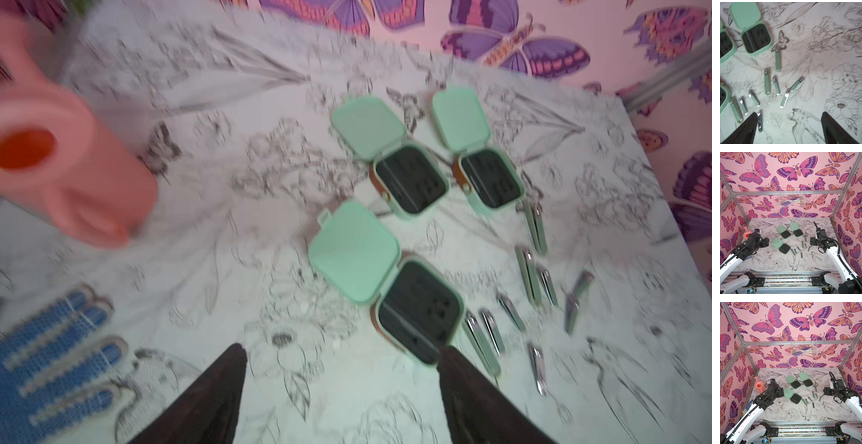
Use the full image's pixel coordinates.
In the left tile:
(1) What is the projected distance from the fingertips to the blue dotted glove seen at [58, 345] along the approach direction? Tell me briefly.
Solution: Close to 105 mm.
(2) What left-right shift would put the TCP in line with the blue dotted glove seen at [58, 345]? Tell me briefly.
Solution: Looks like 285 mm left.
